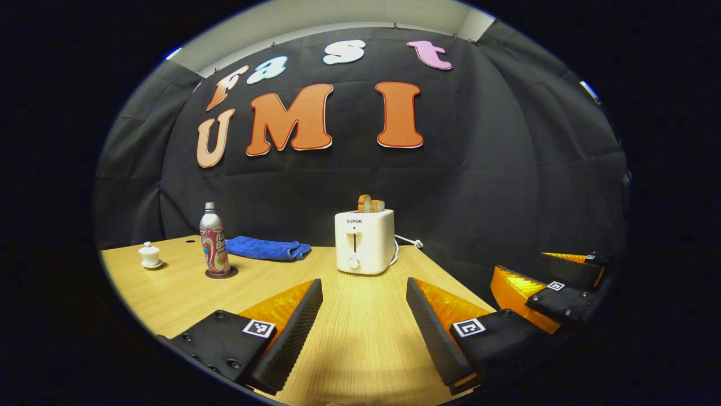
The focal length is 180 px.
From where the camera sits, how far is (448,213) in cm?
61.9

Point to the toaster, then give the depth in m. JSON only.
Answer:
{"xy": [364, 241], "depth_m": 0.421}

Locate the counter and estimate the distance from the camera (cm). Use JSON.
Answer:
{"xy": [360, 338], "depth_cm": 20.1}

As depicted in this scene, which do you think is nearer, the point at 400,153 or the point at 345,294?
the point at 345,294

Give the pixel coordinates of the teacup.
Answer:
[150,255]

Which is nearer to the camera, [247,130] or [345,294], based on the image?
[345,294]

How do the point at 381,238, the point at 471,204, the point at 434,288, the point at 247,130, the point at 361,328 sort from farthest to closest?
the point at 247,130
the point at 471,204
the point at 381,238
the point at 361,328
the point at 434,288

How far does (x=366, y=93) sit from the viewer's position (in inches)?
22.14

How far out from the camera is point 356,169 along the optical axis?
0.625 meters

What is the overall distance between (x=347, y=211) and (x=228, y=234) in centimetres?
60.3

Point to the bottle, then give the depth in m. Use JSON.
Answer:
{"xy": [214, 239], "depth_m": 0.345}

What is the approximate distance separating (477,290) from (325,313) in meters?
0.525

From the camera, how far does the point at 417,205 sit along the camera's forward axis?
2.089ft

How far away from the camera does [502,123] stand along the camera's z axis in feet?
1.288

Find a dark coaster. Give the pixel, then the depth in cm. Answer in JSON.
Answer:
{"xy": [221, 273], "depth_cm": 35.0}

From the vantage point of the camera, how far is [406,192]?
0.631 metres

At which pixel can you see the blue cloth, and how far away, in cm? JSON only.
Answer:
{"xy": [267, 248], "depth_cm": 54.7}

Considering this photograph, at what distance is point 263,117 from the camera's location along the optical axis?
597 millimetres

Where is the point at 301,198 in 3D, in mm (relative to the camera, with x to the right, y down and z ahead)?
(-225, -31, 656)

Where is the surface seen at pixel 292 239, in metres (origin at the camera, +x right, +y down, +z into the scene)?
(-0.280, 0.161, 0.689)

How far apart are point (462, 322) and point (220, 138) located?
102.7 cm

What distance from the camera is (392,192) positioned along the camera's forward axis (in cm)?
63.3

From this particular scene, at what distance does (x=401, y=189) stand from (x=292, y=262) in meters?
0.467
